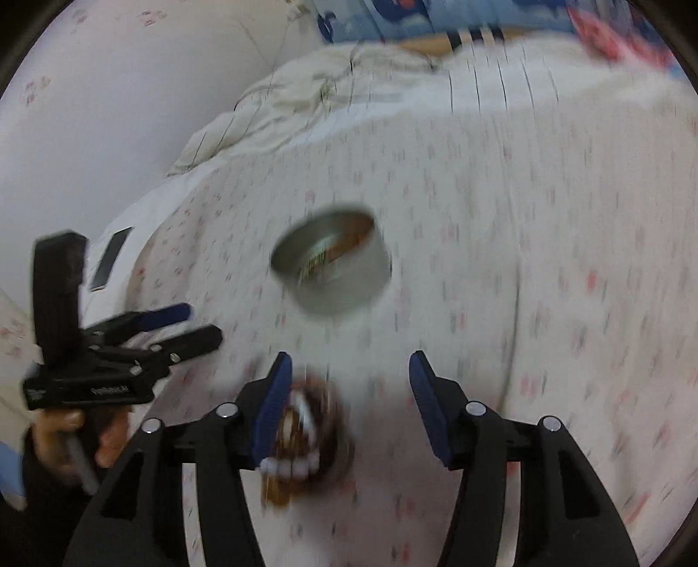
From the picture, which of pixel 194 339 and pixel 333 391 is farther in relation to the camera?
pixel 333 391

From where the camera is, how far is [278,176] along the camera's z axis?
513 mm

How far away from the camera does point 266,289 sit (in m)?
0.28

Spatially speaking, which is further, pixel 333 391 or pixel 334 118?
pixel 334 118

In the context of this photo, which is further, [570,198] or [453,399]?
[570,198]

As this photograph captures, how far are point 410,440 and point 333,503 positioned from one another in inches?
2.58

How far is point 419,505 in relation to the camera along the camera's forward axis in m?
0.11

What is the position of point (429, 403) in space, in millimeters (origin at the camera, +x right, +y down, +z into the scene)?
(28, 40, 88)

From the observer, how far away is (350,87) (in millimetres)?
599

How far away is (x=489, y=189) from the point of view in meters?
0.23

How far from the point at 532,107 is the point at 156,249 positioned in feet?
2.19

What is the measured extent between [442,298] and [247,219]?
1.086ft

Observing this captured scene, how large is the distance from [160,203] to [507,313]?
2.066 feet

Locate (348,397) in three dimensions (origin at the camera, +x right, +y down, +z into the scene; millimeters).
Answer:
(-2, 73, 177)

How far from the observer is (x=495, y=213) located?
0.21 m

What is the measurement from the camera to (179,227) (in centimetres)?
41.6

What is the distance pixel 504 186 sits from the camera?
22.3 cm

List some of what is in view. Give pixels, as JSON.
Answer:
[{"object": "tin", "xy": [331, 266]}]
